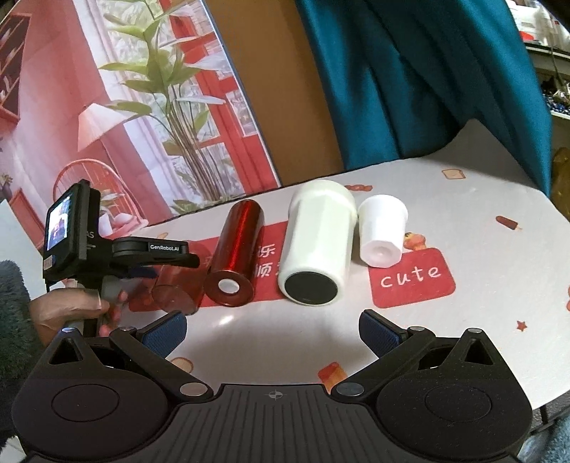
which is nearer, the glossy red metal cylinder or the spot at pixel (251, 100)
The glossy red metal cylinder
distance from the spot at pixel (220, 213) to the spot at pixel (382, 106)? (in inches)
16.4 inches
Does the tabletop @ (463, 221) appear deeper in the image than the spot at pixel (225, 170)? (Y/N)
N
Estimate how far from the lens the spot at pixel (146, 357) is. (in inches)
2.7 inches
